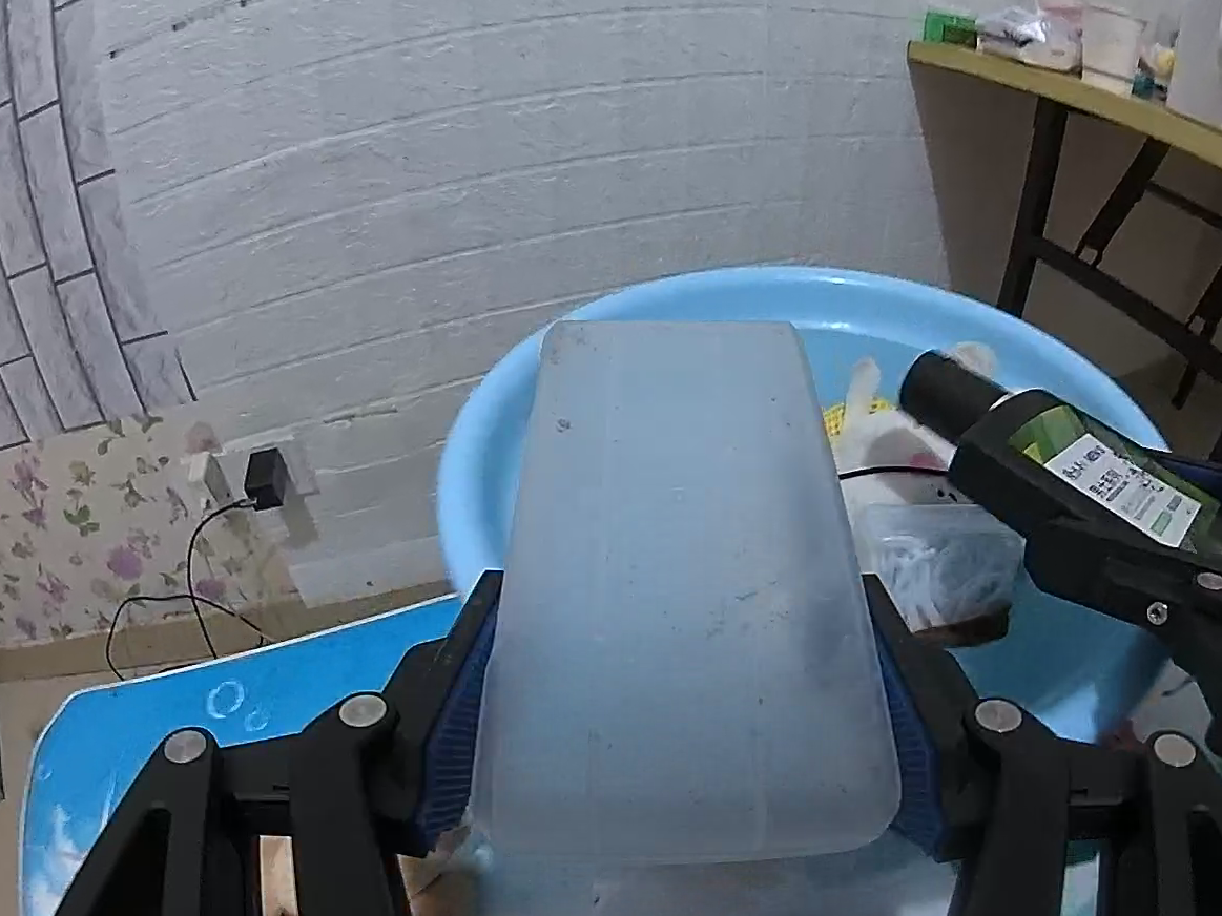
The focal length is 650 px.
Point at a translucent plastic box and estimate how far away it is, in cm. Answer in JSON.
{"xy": [685, 674], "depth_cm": 8.7}
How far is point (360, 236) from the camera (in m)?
0.575
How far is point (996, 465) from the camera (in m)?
0.144
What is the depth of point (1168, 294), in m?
1.054
